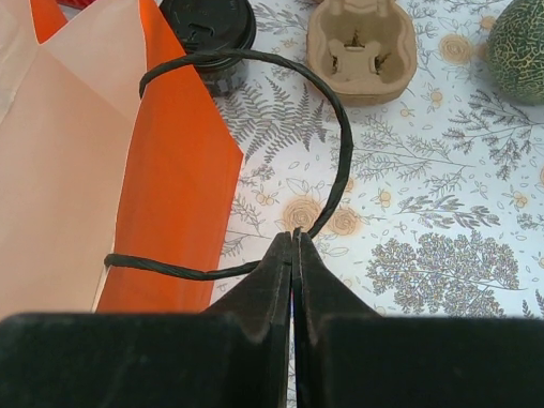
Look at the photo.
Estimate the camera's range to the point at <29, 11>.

19.6 centimeters

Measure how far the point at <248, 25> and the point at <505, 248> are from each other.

33.5 centimeters

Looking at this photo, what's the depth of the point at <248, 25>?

36.7 centimeters

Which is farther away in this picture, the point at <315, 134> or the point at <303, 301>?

the point at <315, 134>

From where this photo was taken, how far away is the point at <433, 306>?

41.0 centimeters

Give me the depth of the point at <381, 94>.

38.7 centimeters

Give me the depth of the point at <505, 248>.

41.8 centimeters

